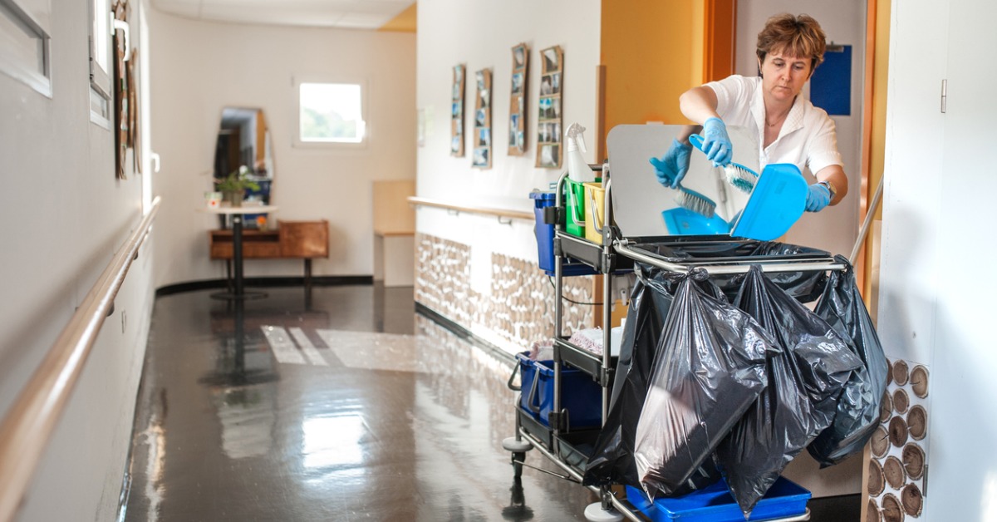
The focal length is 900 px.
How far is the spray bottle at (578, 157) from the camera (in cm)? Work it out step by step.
Endpoints: (572, 123), (585, 183)
True size ≈ 22.8 cm
Size in pixels = sqrt((585 - 572)^2 + (183 - 123)^2) = 61 px
Depth = focal length * true size / size in pixels = 900 * 22.8 / 61 = 336.4 cm
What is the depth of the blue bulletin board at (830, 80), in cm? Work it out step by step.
Endpoints: (831, 44), (830, 115)
True size ≈ 33.4 cm
Size in pixels = sqrt((831 - 830)^2 + (115 - 44)^2) = 71 px
Depth = focal length * true size / size in pixels = 900 * 33.4 / 71 = 423.4 cm
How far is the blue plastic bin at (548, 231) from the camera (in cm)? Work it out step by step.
Endpoints: (530, 192), (575, 276)
True size ≈ 37.4 cm
Size in pixels = sqrt((575 - 530)^2 + (276 - 192)^2) = 95 px
Depth = focal length * true size / size in pixels = 900 * 37.4 / 95 = 354.3 cm
